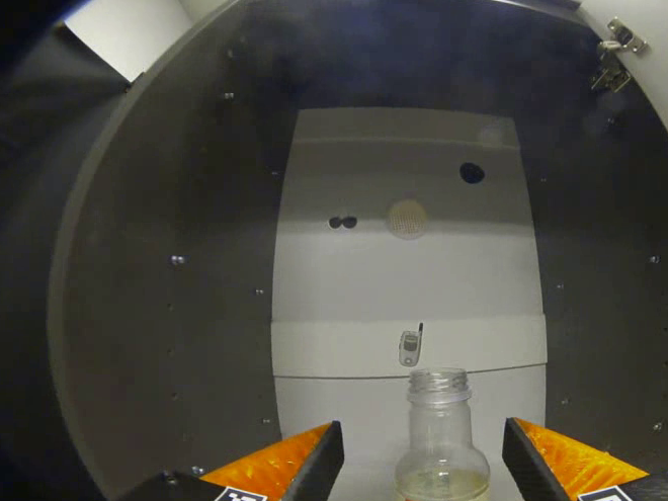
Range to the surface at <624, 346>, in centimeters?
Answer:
Approximately 17.4 centimeters.
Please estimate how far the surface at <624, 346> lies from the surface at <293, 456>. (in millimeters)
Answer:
267 millimeters or so.
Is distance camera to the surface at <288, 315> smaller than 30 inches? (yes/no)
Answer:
Yes.
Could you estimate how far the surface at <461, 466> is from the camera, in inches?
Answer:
About 5.2 inches from the camera.
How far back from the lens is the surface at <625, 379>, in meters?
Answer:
It's roughly 0.164 meters from the lens.
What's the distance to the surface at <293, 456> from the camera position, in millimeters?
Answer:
I'd estimate 106 millimeters.
